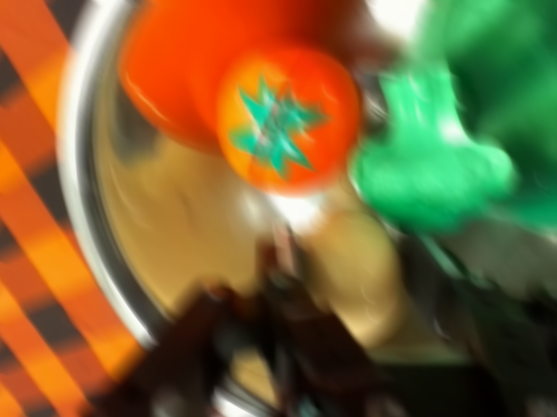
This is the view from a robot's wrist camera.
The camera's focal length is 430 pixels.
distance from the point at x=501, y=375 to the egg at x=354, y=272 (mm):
66
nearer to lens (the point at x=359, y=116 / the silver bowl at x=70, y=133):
silver bowl at x=70, y=133
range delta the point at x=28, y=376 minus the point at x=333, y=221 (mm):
185
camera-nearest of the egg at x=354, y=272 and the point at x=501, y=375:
point at x=501, y=375
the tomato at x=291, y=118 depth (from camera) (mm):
155
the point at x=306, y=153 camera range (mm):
160
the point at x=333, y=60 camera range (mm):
160
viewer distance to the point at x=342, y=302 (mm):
143
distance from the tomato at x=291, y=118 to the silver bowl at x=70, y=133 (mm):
77
